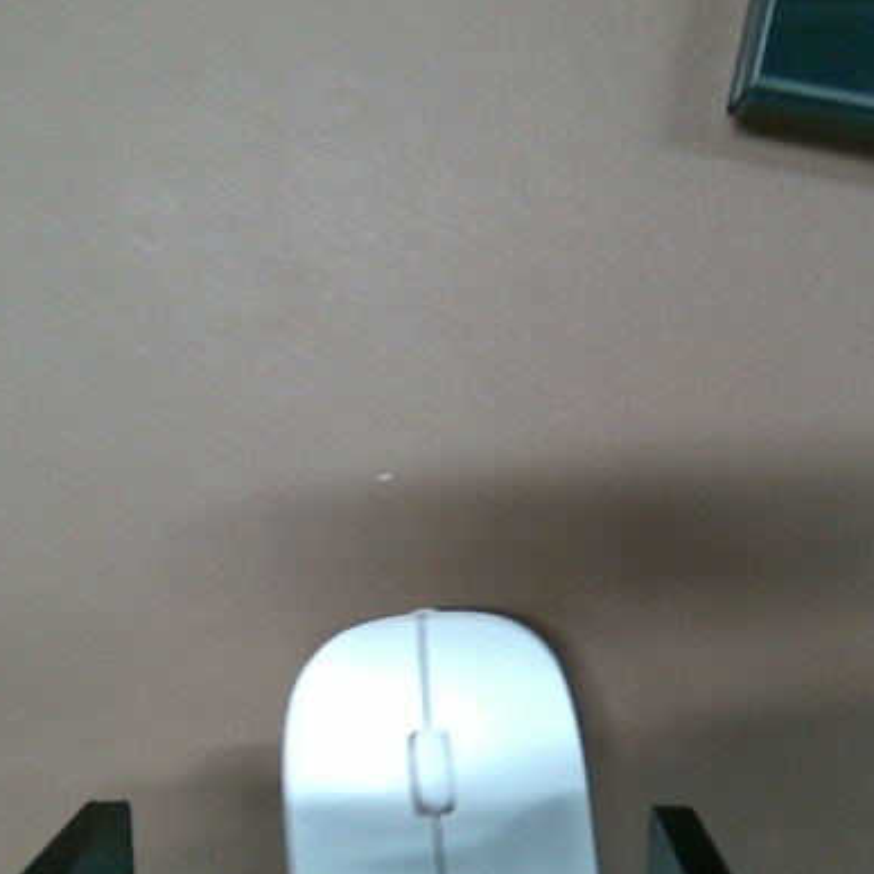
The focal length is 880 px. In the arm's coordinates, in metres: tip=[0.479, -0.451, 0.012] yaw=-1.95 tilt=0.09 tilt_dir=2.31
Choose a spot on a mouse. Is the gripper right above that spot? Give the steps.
Mouse: at (441, 836)
Spot straight below the gripper: (392, 826)
Error right in the image ~ 0.009 m
Error up in the image ~ -0.002 m
Image right, in the arm's axes = (cos(yaw), sin(yaw)) = (cos(-1.95), sin(-1.95)) = (-0.370, -0.929)
Image up, in the arm's axes = (-sin(yaw), cos(yaw)) = (0.929, -0.370)
Move = error right * image right + error up * image up = 0.009 * (-0.370, -0.929) + (-0.002) * (0.929, -0.370) = (-0.005, -0.008) m
Target = tip + move = (0.479, -0.451) + (-0.005, -0.008) = (0.474, -0.459) m
Distance to move = sqrt((-0.005)**2 + (-0.008)**2) = 0.009 m
Lined up (within 0.02 m)? 0.009 < 0.02, so yes
